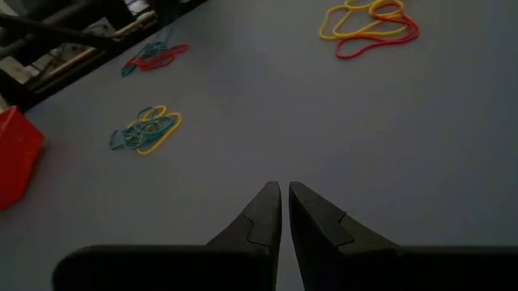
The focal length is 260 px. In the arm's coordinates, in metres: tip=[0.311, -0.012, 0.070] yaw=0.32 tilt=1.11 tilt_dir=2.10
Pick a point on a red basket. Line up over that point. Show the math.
Red basket: at (22, 137)
Going straight down, the gripper lands at: (327, 255)
Gap right in the image ≈ -0.396 m
Gap up in the image ≈ 0.197 m
Image right, in the arm's axes = (cos(yaw), sin(yaw)) = (cos(0.32), sin(0.32)) = (0.949, 0.315)
Image up, in the arm's axes = (-sin(yaw), cos(yaw)) = (-0.315, 0.949)
Move = gap right · image right + gap up · image up = -0.396 · (0.949, 0.315) + 0.197 · (-0.315, 0.949) = (-0.438, 0.062) m
New position = tip + move = (0.311, -0.012) + (-0.438, 0.062) = (-0.127, 0.050) m
Distance to move = √((-0.438)² + 0.062²) = 0.442 m
Already lined up (within 0.02 m)? 0.442 ≥ 0.02, so no
